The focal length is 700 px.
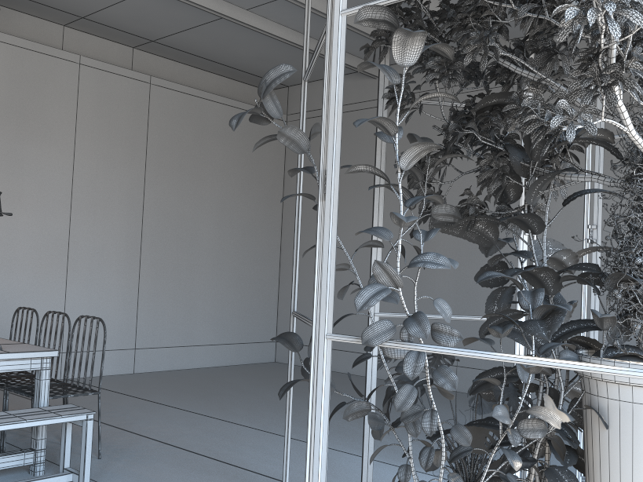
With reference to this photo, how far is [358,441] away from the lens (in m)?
5.72

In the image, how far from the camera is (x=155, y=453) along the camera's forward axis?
5065 millimetres

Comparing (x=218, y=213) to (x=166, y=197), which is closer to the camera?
(x=166, y=197)

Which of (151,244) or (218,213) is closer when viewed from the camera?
(151,244)

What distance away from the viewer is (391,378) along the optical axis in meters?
2.68

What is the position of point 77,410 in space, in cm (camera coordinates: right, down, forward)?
(-145, 101, 413)

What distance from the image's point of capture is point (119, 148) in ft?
28.8

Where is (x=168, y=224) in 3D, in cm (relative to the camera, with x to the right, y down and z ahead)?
(-205, -23, 932)

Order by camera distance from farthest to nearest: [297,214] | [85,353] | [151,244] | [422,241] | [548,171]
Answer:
[151,244], [85,353], [297,214], [548,171], [422,241]

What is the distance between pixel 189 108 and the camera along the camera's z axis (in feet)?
31.5

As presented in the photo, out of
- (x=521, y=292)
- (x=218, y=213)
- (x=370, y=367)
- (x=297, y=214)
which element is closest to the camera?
(x=521, y=292)

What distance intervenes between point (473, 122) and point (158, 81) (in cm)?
700

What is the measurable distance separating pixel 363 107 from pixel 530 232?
728 cm

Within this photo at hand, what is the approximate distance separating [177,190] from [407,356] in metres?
7.62

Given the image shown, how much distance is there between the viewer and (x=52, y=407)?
13.7 feet

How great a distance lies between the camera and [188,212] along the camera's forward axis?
9.57 m

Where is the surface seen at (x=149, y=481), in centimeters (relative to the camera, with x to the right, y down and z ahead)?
(-109, 152, 438)

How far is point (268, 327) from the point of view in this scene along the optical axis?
10.7m

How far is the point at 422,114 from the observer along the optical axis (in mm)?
9261

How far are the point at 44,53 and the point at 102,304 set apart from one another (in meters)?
3.04

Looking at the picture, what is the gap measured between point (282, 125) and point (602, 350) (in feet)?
28.9

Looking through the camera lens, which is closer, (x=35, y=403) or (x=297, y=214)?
(x=297, y=214)

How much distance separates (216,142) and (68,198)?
2.41 metres
